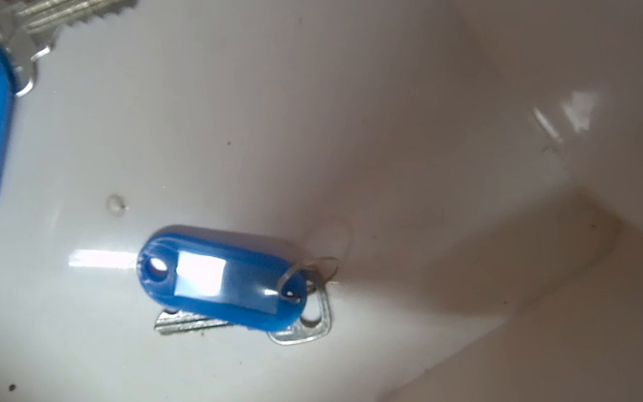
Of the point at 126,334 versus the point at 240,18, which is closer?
the point at 240,18

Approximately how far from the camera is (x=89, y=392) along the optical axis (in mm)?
131

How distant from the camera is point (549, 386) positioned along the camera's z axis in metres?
0.104

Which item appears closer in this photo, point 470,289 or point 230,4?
point 230,4

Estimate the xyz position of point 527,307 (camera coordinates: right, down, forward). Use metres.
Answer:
(0.057, 0.028, 0.125)

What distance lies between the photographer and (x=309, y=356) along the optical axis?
12.8cm

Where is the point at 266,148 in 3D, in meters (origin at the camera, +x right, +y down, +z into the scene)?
(-0.015, -0.013, 0.107)

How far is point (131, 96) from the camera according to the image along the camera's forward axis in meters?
0.102

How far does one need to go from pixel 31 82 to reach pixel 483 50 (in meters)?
0.111

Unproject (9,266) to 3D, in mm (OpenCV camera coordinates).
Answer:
(-95, 18, 116)

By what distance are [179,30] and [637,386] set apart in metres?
0.122

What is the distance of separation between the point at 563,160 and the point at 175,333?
11.5cm

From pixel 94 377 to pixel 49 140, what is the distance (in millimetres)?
74

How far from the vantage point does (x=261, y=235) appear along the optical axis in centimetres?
11.4

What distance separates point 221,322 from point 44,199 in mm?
60

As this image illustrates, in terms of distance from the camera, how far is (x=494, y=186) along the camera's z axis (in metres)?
0.113

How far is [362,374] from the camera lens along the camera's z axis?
0.131 m

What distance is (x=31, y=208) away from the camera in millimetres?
110

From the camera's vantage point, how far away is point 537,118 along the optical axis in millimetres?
108

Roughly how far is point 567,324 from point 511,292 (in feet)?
0.048
